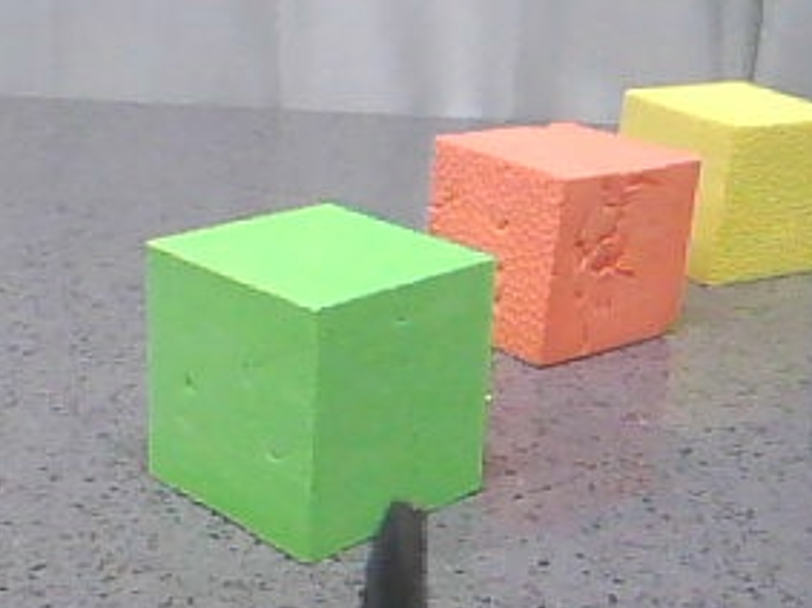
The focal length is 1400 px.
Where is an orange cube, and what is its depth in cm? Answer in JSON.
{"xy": [581, 213], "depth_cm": 42.3}
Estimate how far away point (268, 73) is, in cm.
77.2
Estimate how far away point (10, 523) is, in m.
0.331
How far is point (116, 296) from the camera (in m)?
0.481
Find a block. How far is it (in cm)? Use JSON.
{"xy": [319, 331], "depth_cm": 29.9}
